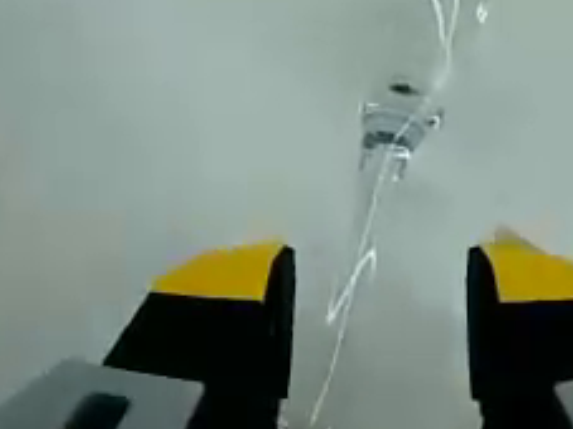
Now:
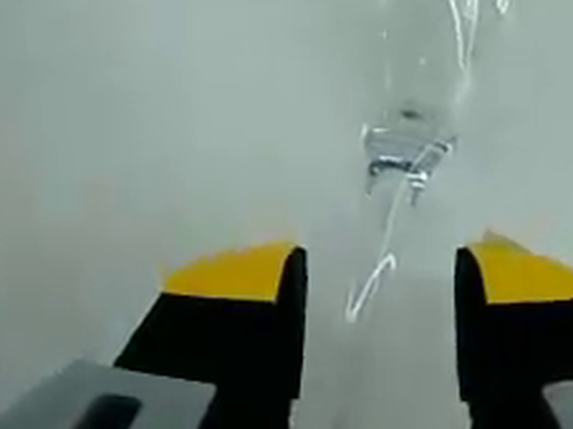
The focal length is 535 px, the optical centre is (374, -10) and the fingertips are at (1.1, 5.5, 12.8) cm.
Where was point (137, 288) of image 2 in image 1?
[123, 290]
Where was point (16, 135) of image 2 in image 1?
[18, 131]
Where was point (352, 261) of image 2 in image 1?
[337, 261]
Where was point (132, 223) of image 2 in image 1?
[126, 221]
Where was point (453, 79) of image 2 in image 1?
[436, 64]
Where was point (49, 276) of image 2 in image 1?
[40, 273]
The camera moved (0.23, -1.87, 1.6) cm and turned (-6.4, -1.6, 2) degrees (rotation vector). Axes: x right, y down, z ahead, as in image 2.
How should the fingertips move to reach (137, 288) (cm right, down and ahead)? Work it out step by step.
Match in image 1: (123, 290)
Lens distortion: too large to triangulate
Estimated depth ≈ 14.5 cm
Right of the camera ≈ -7.9 cm
Down from the camera ≈ 9.9 cm
Offset = (right, down, depth) - fingertips = (-7.9, 9.9, 14.5) - (1.1, 5.5, 12.8) = (-9.0, 4.4, 1.7) cm
Between the fingers? no
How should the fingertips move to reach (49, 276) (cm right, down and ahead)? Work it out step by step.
Match in image 1: (40, 273)
Lens distortion: too large to triangulate
Estimated depth ≈ 14.5 cm
Right of the camera ≈ -11.6 cm
Down from the camera ≈ 10.2 cm
Offset = (right, down, depth) - fingertips = (-11.6, 10.2, 14.5) - (1.1, 5.5, 12.8) = (-12.7, 4.7, 1.7) cm
Between the fingers? no
